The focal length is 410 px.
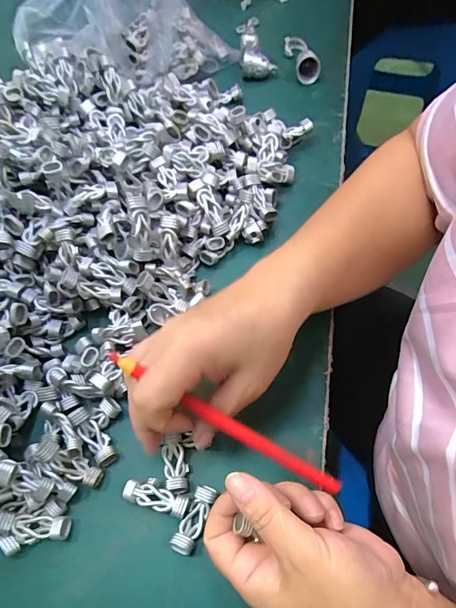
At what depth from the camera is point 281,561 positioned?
0.173m

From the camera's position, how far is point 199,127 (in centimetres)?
41.3

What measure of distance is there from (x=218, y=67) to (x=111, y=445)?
1.440 feet

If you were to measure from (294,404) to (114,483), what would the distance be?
0.472ft

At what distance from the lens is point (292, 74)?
0.525m

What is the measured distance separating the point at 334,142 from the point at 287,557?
0.405 meters

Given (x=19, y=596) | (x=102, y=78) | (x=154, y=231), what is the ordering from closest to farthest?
(x=19, y=596) < (x=154, y=231) < (x=102, y=78)

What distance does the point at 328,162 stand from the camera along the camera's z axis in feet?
1.463

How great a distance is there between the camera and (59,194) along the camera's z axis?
38.0 centimetres

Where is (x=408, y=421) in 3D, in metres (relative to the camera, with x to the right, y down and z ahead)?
(0.128, 0.086, 0.268)

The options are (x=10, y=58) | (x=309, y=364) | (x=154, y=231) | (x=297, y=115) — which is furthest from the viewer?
(x=10, y=58)

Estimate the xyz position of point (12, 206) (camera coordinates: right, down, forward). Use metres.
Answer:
(-0.169, -0.066, 0.369)

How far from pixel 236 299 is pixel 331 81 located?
1.187 feet

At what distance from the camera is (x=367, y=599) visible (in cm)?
15.8

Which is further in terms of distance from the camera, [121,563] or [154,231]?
[154,231]

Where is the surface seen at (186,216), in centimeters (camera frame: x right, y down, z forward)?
(-3.1, -6.2, 36.9)

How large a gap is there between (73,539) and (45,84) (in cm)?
39.2

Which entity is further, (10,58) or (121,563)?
(10,58)

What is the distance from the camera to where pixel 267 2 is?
59.8 cm

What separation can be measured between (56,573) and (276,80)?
52.5 cm

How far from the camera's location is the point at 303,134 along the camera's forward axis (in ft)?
1.472

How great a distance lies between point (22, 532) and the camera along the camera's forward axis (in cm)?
25.0

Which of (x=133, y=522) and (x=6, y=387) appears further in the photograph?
(x=6, y=387)
